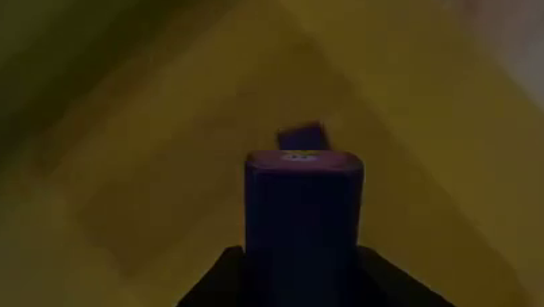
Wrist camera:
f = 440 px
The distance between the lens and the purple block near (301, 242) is eight centimetres.
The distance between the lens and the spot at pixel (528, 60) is sixteen centimetres.
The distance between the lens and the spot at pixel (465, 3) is sixteen centimetres.
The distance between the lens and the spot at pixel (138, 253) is sixteen centimetres.
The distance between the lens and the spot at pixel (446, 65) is sixteen centimetres.
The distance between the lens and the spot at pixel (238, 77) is sixteen centimetres.
